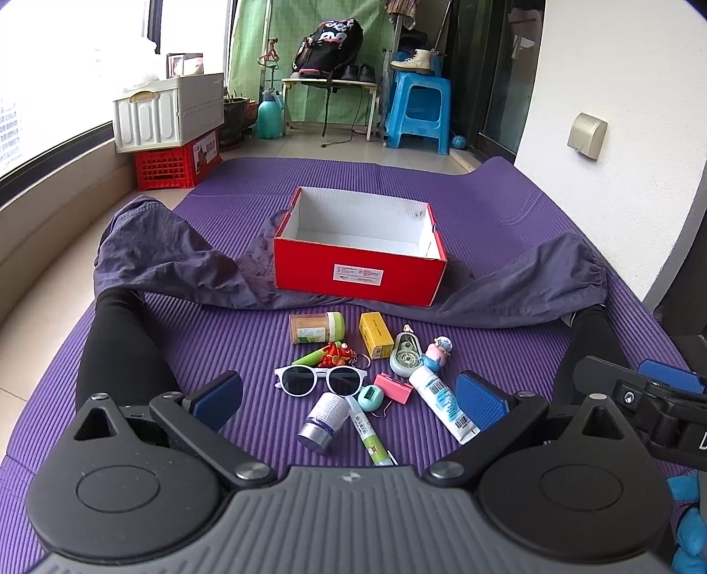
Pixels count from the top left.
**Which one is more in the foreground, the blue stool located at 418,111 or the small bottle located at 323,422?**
small bottle

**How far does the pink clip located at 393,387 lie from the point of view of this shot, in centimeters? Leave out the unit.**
42.9

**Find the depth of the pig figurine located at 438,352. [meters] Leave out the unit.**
0.469

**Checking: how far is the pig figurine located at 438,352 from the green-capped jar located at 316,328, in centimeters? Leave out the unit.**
18.1

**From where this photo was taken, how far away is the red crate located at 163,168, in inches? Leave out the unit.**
37.2

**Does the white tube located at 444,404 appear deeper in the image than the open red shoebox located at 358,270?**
no

